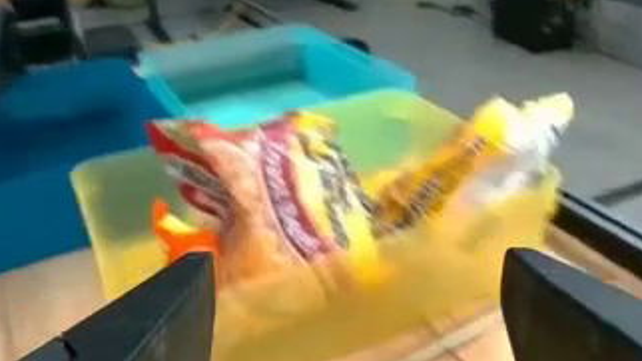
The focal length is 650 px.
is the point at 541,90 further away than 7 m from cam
No.
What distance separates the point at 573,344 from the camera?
About 0.085 m.
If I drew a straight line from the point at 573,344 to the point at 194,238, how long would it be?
About 0.306 m.
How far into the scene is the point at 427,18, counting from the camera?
About 4.065 m.
